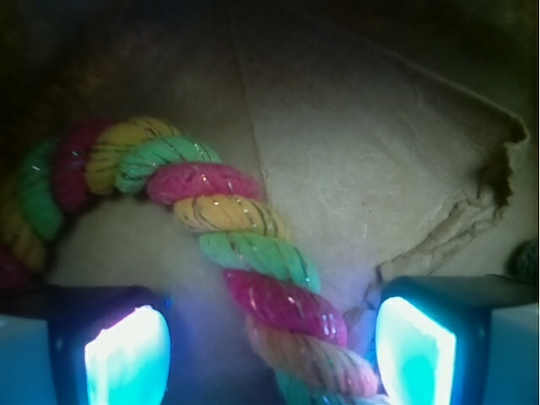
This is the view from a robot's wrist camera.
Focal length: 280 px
Prompt: how far is it the surface at (518, 110) to the surface at (175, 162)
Response: Around 86 mm.

Prompt: In this picture, how far from the camera is the surface at (267, 311)?
Response: Approximately 53 mm.

Prompt: Give the 3D distance separating the surface at (266, 78) and the surface at (326, 87).
Response: I'd say 17 mm.

Prompt: how far apart the surface at (326, 110) and the surface at (392, 277)
Response: ~44 mm

